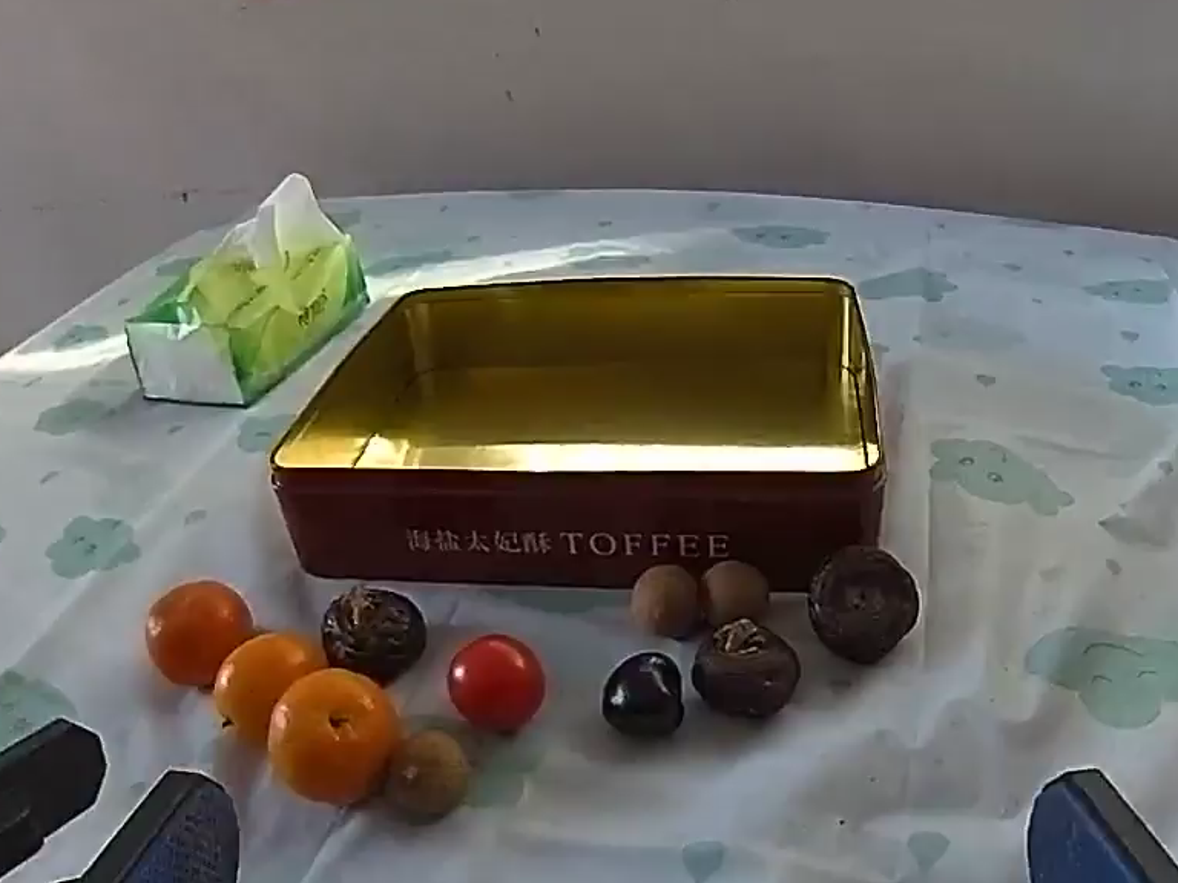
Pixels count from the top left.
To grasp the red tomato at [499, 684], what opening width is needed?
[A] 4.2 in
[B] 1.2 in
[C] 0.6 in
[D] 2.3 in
[B] 1.2 in
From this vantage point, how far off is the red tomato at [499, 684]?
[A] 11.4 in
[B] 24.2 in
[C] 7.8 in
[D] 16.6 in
[A] 11.4 in
